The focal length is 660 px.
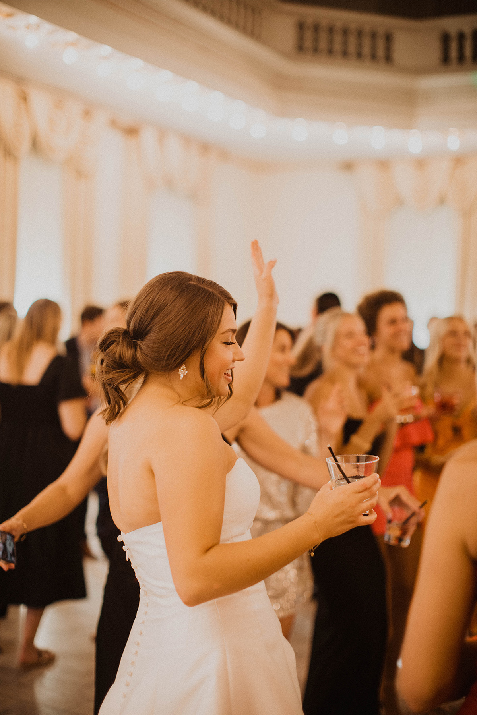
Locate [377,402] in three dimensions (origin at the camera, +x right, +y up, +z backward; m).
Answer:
(0.71, -0.23, -3.36)

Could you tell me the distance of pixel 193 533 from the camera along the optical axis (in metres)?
1.18

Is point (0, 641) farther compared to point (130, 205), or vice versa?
point (130, 205)

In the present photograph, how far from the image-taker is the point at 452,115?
757cm

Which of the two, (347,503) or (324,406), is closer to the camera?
(347,503)

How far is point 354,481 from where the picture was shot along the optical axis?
4.63ft

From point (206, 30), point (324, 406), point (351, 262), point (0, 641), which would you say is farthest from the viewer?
point (351, 262)

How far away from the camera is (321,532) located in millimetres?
1312

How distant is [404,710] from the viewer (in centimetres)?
277

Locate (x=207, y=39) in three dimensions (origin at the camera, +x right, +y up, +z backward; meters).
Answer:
(-0.28, 2.91, -6.04)

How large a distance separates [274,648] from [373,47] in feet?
24.7

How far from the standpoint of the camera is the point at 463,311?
8594 millimetres

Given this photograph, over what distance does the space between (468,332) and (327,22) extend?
4.99 meters

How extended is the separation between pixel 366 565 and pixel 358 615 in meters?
0.19

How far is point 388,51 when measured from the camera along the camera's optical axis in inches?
300

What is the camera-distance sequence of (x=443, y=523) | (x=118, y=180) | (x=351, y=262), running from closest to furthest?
(x=443, y=523) < (x=118, y=180) < (x=351, y=262)

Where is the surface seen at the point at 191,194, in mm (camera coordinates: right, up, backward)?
(-592, 2064, -8375)

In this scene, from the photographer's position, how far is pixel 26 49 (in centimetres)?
575

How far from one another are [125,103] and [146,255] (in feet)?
5.63

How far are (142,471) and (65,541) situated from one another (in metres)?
2.24

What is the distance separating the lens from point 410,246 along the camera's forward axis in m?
9.06

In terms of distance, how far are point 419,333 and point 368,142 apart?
104 inches
